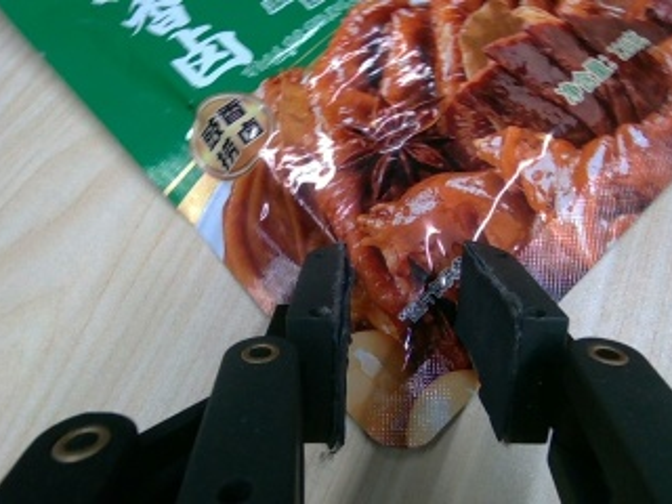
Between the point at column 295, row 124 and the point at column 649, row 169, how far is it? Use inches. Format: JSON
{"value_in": 3.8}
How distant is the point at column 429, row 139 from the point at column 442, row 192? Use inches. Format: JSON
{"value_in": 0.5}
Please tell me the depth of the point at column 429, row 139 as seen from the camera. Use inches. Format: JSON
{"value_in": 4.1}
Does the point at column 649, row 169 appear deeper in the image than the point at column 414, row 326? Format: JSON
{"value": true}
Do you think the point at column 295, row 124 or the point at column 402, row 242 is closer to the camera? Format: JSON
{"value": "point at column 402, row 242"}
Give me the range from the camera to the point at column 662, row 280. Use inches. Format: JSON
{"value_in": 4.3}
